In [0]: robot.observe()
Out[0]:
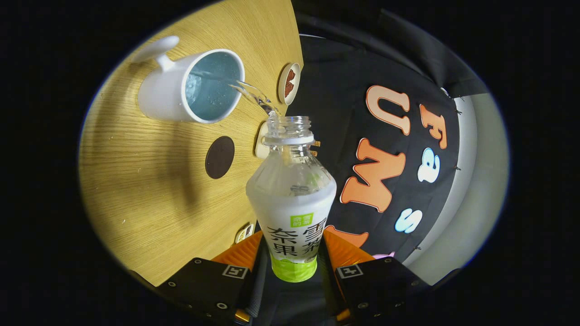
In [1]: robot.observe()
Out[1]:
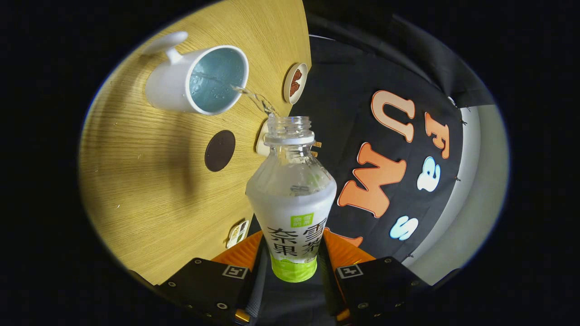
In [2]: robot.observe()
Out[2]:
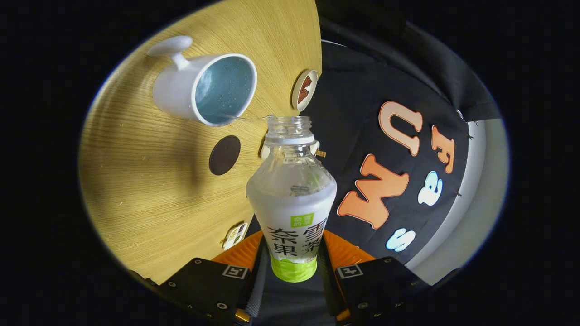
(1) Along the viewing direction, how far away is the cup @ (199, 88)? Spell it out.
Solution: Twelve centimetres.
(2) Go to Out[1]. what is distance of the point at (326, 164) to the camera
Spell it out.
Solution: Sixty-seven centimetres.
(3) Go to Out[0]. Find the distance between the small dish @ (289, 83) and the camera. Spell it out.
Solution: Fifty-two centimetres.
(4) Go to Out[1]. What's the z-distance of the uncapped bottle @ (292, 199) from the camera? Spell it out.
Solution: Seven centimetres.
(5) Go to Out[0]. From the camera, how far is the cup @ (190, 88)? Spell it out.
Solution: Eleven centimetres.
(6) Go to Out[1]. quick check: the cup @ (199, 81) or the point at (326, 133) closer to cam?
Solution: The cup @ (199, 81).
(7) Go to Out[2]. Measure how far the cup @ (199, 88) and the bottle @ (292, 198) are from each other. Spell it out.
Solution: Seventeen centimetres.
